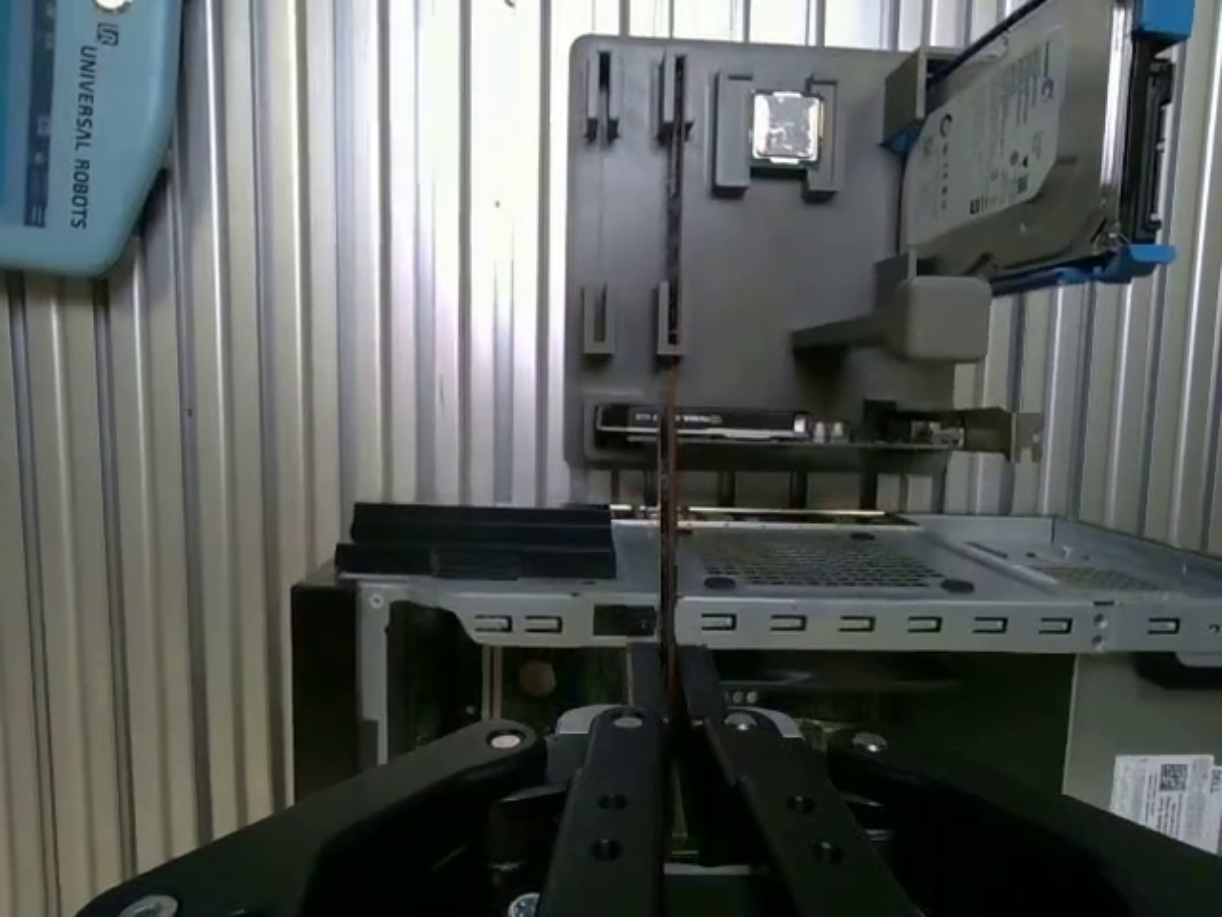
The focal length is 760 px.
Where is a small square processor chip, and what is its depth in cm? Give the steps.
Pixel: (787, 130)
Opposite edges: (785, 165), (789, 93)
Apparent size = √((789 - 785)² + (165 - 93)²) = 72 px
True size ≈ 3.4 cm
Depth = focal length × true size / apparent size = 760 × 3.4 / 72 = 35.9 cm
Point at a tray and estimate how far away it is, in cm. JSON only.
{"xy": [764, 268], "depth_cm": 38.3}
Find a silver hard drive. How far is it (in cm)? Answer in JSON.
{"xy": [1012, 146], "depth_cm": 29.2}
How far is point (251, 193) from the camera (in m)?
0.37
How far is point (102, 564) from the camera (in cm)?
38.2
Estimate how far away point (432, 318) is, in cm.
38.2
